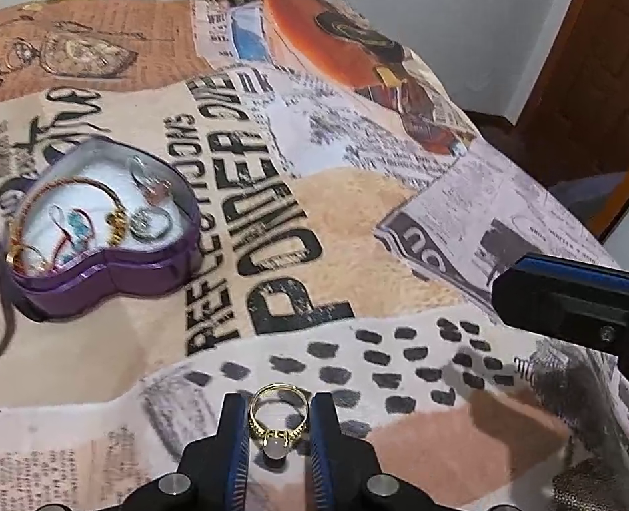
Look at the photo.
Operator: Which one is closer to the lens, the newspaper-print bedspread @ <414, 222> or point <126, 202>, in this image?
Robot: Point <126, 202>
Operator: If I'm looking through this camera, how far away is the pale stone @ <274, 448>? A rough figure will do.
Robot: About 12 centimetres
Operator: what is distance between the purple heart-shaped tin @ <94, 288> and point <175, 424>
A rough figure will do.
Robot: About 9 centimetres
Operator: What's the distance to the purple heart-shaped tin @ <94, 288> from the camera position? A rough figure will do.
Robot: About 17 centimetres
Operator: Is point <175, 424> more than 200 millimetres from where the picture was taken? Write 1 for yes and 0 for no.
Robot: 0
